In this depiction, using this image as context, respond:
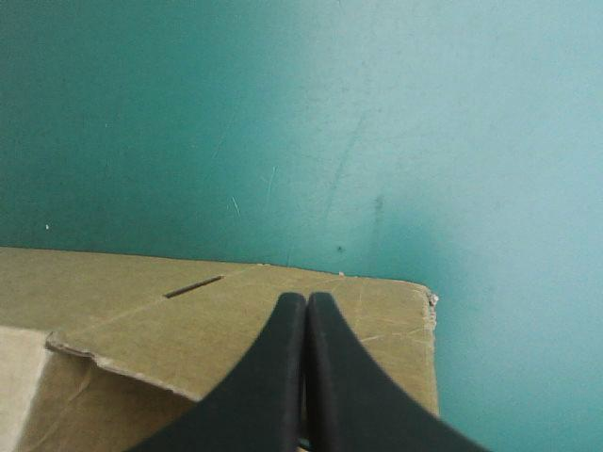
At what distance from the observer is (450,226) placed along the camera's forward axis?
27.8 cm

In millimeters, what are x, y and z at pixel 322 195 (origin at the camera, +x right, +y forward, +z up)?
(14, 297, 6)

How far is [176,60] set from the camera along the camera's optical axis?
32.3 cm

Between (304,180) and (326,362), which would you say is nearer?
(326,362)

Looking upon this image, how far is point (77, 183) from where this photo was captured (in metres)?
0.34

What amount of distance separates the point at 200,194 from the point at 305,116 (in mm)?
89

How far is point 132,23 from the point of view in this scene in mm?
331

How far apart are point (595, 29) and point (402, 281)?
0.585 feet

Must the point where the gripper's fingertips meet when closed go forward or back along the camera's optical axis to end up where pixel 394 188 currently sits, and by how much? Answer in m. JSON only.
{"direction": "forward", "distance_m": 0.164}

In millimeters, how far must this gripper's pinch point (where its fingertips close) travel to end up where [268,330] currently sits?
28

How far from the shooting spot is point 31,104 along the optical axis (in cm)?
34.9

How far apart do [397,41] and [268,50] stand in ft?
0.27

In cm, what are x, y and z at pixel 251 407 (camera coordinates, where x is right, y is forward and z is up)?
(-0.7, 7.0, -3.0)

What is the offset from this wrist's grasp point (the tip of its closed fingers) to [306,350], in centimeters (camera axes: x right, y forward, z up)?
(0.0, -2.1, 0.0)

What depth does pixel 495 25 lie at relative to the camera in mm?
274

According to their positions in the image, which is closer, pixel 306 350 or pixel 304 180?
pixel 306 350

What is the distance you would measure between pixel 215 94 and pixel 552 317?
24.8 cm

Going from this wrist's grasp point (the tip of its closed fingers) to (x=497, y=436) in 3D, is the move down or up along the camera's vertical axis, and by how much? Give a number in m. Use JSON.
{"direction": "down", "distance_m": 0.101}

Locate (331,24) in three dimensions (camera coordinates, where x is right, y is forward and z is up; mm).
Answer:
(19, 297, 114)

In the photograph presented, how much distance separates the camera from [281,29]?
1.001ft

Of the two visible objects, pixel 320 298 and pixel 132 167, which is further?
pixel 132 167

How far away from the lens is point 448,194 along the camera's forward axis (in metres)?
0.28

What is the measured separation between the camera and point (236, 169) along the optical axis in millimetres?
311

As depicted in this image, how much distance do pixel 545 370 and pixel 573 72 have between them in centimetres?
16.9

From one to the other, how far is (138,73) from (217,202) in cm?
10.9
